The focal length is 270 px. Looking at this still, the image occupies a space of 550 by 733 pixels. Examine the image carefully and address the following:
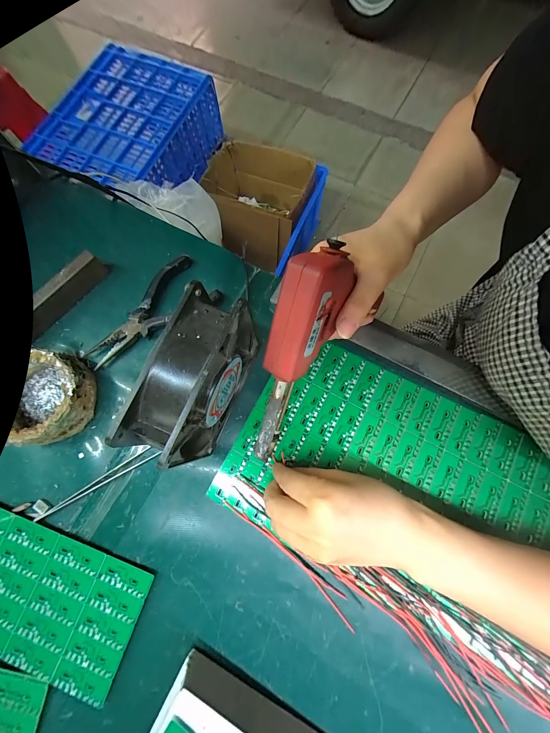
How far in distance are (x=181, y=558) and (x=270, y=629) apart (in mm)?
98

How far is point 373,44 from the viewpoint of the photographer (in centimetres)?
136.0

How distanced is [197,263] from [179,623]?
35.8 cm

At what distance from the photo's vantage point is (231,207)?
85.8 centimetres

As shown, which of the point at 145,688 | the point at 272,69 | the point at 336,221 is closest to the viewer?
the point at 145,688

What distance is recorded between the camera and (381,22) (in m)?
1.38

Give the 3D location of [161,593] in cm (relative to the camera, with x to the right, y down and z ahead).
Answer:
(-10.1, 20.3, 24.4)

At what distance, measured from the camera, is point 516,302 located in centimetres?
21.6

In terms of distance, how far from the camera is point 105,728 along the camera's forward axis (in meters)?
0.22

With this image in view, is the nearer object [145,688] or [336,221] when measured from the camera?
[145,688]

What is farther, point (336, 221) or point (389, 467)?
point (336, 221)

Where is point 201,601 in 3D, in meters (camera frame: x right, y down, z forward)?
(-0.066, 0.211, 0.245)

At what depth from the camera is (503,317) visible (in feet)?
0.75

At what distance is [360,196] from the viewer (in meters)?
1.18

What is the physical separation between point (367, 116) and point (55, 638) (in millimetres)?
1763

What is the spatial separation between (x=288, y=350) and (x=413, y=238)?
0.459 ft

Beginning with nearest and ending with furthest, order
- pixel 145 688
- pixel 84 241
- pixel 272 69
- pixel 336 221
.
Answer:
pixel 145 688 → pixel 84 241 → pixel 336 221 → pixel 272 69

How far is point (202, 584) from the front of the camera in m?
0.25

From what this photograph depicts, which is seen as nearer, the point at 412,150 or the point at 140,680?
the point at 140,680

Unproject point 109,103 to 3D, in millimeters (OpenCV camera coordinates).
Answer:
(-482, -764, 793)

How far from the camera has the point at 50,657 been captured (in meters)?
0.23

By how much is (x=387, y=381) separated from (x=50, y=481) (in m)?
0.35

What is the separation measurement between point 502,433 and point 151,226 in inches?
17.51
